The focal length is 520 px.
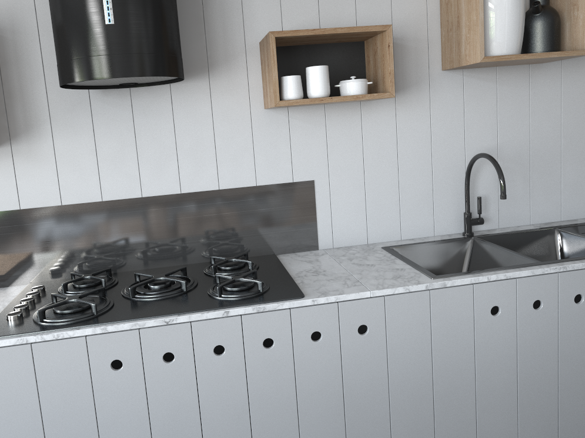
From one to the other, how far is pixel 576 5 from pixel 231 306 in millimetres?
1730

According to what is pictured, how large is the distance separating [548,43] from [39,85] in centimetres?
195

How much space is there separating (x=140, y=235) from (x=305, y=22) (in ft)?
3.51

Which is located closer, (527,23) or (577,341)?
(577,341)

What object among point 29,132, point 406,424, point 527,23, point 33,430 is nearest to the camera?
point 33,430

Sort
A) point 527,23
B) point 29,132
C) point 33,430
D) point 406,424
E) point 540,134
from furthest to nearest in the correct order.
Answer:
point 540,134, point 527,23, point 29,132, point 406,424, point 33,430

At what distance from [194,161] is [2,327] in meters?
0.89

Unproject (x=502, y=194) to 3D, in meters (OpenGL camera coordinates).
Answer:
(0.79, 0.10, -1.99)

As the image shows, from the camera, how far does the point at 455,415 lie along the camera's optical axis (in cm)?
181

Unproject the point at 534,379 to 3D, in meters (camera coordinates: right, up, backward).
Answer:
(0.83, -0.55, -1.85)

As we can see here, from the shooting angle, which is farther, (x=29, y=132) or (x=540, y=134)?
(x=540, y=134)

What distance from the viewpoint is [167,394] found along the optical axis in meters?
1.59

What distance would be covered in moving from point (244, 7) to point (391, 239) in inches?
44.8

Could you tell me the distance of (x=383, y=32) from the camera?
6.22 feet

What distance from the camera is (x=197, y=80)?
1.99 m

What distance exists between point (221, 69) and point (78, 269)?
0.97 meters

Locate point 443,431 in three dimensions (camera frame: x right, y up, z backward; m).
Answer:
(0.50, -0.71, -1.81)

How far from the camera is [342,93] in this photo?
193 cm

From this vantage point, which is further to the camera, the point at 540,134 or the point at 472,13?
the point at 540,134

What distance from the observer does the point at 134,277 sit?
1891mm

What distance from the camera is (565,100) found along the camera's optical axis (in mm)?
2326

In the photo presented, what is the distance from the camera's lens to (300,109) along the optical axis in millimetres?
2092

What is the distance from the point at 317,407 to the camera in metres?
1.70
